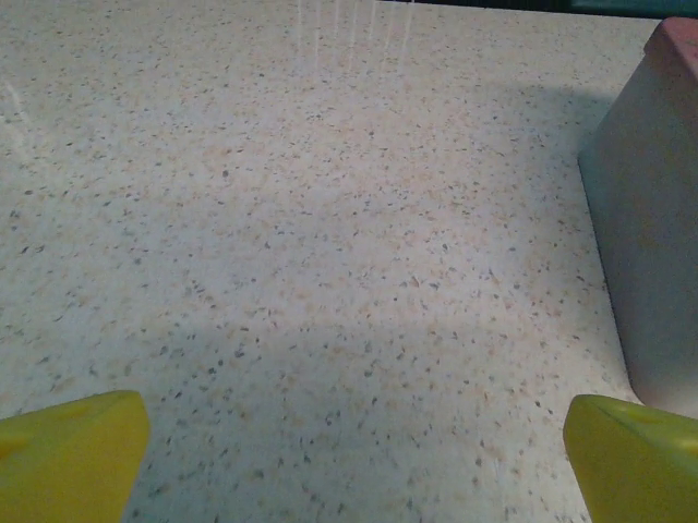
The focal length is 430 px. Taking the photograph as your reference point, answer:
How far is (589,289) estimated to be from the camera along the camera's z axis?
210 mm

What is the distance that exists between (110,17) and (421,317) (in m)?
0.350

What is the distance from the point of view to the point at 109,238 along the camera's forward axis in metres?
0.206

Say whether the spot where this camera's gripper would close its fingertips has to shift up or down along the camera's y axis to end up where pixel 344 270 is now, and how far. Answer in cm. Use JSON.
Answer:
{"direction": "up", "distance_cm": 3.0}

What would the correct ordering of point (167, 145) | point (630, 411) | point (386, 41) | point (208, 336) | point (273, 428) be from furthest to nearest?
point (386, 41) > point (167, 145) > point (208, 336) > point (273, 428) > point (630, 411)

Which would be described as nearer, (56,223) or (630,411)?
(630,411)

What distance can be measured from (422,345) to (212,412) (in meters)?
0.089

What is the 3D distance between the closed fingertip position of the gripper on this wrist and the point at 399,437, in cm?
7.6

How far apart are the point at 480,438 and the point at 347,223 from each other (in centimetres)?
11.9

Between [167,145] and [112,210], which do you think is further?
[167,145]

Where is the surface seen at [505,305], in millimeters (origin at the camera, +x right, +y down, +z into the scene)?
(74, 21, 200)

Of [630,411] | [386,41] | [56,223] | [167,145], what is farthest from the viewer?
[386,41]

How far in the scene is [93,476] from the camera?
77 millimetres

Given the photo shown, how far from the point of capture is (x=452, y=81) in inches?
12.59

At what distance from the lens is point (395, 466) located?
6.04 inches

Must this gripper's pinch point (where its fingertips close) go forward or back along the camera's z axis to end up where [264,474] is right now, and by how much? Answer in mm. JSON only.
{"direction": "forward", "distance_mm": 55}

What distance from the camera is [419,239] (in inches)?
8.69

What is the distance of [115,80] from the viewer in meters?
0.287

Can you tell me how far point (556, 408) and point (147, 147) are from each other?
251 millimetres

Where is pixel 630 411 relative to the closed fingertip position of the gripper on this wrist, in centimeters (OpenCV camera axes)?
(5.3, -0.5, -1.3)

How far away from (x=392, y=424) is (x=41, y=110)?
10.93 inches

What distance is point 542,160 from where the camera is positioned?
270mm

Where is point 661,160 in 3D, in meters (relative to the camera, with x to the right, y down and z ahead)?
(0.139, -0.045, 0.186)

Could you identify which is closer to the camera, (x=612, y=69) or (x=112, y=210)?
(x=112, y=210)

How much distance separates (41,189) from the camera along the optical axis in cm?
22.1

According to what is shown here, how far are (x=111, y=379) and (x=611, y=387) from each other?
8.06 inches

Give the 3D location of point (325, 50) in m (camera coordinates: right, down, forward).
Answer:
(-0.018, -0.166, 0.334)
